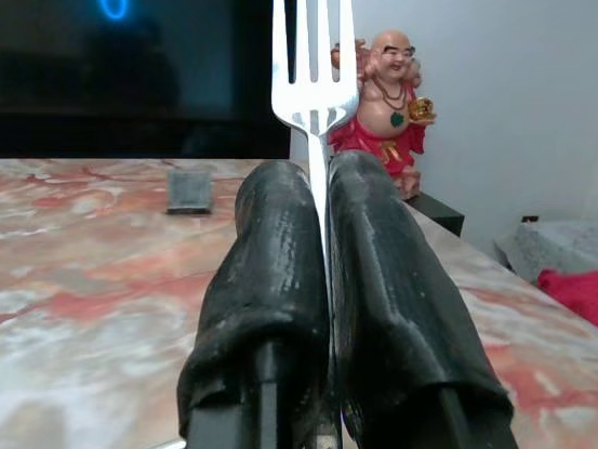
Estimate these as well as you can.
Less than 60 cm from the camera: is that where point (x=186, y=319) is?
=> Yes
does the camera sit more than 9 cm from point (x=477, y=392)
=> No
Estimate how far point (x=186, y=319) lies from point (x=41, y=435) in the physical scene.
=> 13.7 cm
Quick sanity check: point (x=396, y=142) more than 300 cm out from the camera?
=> No
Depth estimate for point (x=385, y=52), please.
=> 118.0 cm
